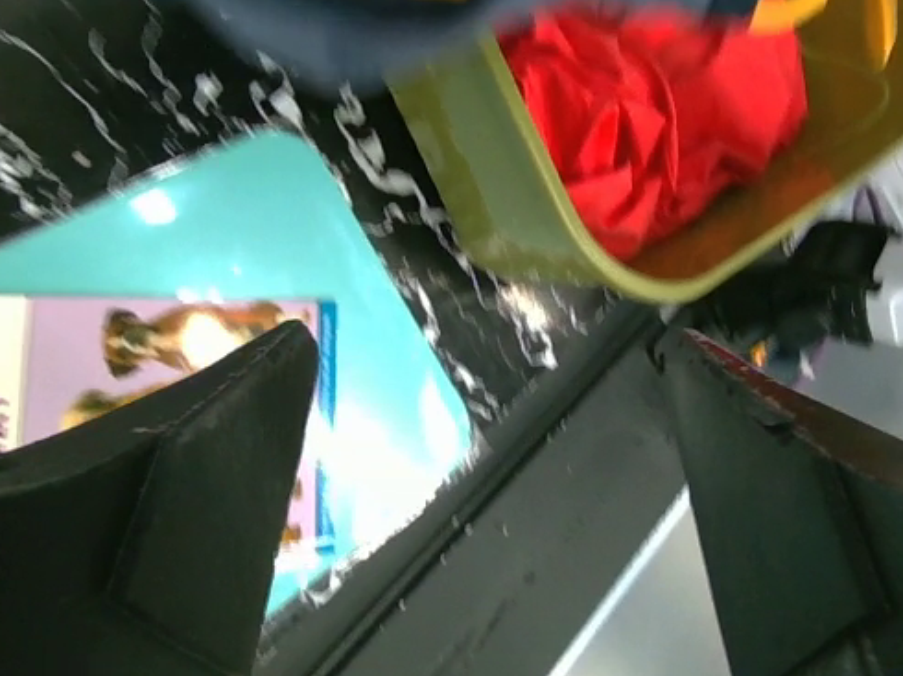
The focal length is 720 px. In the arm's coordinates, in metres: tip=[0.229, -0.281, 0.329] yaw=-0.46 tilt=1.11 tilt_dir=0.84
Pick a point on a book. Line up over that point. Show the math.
Book: at (10, 371)
Going straight down, the gripper lands at: (238, 361)
Offset right in the picture ≈ -0.113 m
Offset up in the picture ≈ -0.007 m
Picture right, in the arm's axes = (cos(yaw), sin(yaw)) = (cos(-0.46), sin(-0.46)) = (0.896, -0.444)
Picture up, in the arm's axes = (-sin(yaw), cos(yaw)) = (0.444, 0.896)
Move = offset right * picture right + offset up * picture up = -0.113 * (0.896, -0.444) + (-0.007) * (0.444, 0.896) = (-0.104, 0.044) m
Goal = tip + move = (0.229, -0.281) + (-0.104, 0.044) = (0.125, -0.237) m
Length of the move = sqrt((-0.104)^2 + 0.044^2) = 0.113 m
Already lined up (within 0.02 m)? 0.113 >= 0.02, so no
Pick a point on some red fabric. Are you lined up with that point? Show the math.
Red fabric: at (660, 111)
Going straight down, the gripper lands at: (238, 361)
Offset right in the picture ≈ 0.238 m
Offset up in the picture ≈ 0.166 m
Picture right, in the arm's axes = (cos(yaw), sin(yaw)) = (cos(-0.46), sin(-0.46)) = (0.896, -0.444)
Picture up, in the arm's axes = (-sin(yaw), cos(yaw)) = (0.444, 0.896)
Move = offset right * picture right + offset up * picture up = 0.238 * (0.896, -0.444) + 0.166 * (0.444, 0.896) = (0.287, 0.043) m
Goal = tip + move = (0.229, -0.281) + (0.287, 0.043) = (0.516, -0.238) m
Length of the move = sqrt(0.287^2 + 0.043^2) = 0.290 m
Lined up (within 0.02 m)? 0.290 >= 0.02, so no
